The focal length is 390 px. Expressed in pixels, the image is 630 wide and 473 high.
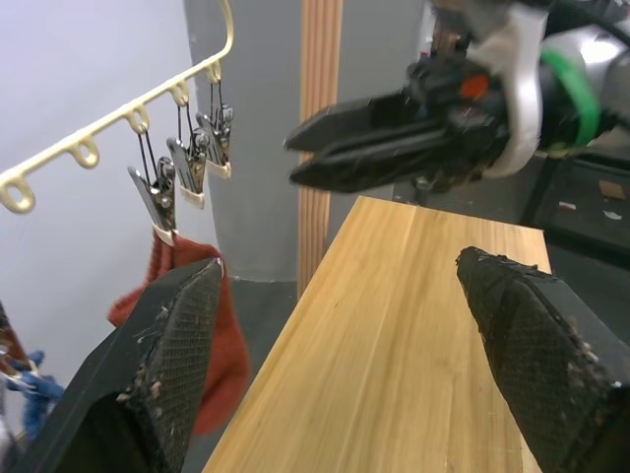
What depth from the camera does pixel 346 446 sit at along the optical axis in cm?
27.8

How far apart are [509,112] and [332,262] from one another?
313 mm

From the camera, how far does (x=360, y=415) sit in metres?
0.300

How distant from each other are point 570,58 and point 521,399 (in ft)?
0.587

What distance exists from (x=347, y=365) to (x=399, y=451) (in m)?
0.081

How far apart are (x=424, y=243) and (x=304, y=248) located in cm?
18.2

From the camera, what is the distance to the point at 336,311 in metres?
0.394

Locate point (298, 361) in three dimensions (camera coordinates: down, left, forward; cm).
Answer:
(11.1, 1.3, 33.9)

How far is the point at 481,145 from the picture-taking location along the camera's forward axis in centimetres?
16.9

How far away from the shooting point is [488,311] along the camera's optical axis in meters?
0.089

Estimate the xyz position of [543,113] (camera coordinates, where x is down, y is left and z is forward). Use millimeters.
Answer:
(-56, -107, 179)

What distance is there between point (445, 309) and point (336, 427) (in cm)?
17.6

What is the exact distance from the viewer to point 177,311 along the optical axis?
0.071 metres

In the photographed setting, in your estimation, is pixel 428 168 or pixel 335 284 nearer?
pixel 428 168

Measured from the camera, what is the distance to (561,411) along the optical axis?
65 millimetres

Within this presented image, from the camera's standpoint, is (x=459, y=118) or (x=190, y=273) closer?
(x=190, y=273)

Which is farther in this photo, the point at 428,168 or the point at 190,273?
the point at 428,168

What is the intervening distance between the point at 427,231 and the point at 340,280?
171mm

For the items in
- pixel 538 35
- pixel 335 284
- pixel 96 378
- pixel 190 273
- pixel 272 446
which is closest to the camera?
pixel 96 378

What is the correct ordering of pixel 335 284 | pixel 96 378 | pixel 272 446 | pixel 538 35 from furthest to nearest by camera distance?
pixel 335 284
pixel 272 446
pixel 538 35
pixel 96 378

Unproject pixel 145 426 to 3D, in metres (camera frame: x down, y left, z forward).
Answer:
(0.030, 0.027, 0.061)

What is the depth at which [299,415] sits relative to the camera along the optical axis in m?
0.297

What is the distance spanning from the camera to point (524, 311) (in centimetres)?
7.5
